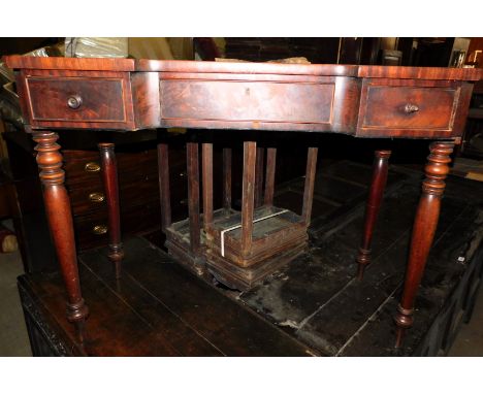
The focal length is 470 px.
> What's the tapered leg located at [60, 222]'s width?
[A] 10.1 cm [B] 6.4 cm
B
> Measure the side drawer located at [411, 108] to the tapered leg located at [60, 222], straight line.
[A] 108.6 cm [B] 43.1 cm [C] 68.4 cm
A
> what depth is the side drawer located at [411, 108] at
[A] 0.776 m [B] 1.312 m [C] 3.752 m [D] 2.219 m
B
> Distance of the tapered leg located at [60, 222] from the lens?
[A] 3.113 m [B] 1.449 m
B
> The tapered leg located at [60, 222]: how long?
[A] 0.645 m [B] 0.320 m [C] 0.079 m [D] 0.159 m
A
